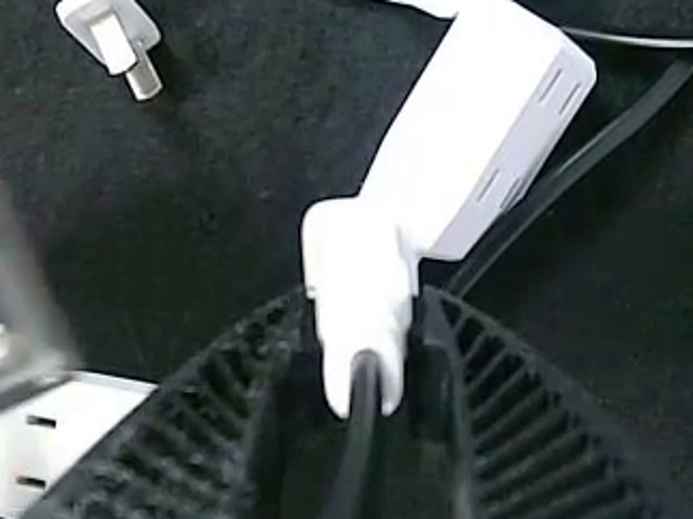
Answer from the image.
Query: From the camera, how far is the point at (689, 119)? (in inches) Roughly is fine. Answer in JSON.
Result: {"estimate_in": 8}
Query: Estimate how far from the lens the point at (492, 425) is. (in inches) Roughly is fine. Answer in JSON.
Result: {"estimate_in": 4}
Query: Tell me how far into the scene the point at (522, 37) sits, measured from the camera. (in inches) Roughly is fine. Answer in JSON.
Result: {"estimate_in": 7}
Query: What's the depth to the point at (297, 316)? (in inches) Roughly is fine. Answer in JSON.
Result: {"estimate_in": 5}
